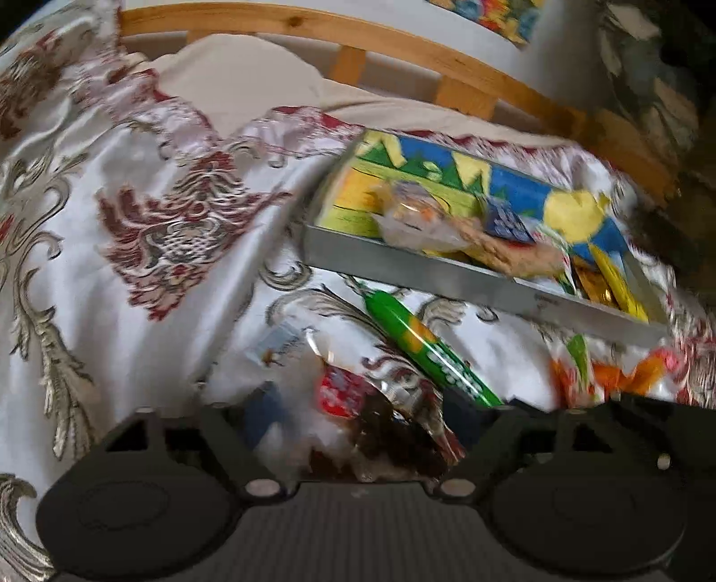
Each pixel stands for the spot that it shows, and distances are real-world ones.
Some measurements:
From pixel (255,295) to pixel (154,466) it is 15 centimetres.
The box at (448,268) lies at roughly 22 centimetres from the camera.
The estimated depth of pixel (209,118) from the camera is 33 centimetres.
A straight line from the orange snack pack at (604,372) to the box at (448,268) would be 14 centimetres long.
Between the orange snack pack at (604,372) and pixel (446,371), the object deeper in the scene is the orange snack pack at (604,372).
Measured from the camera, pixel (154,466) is 6 centimetres away.
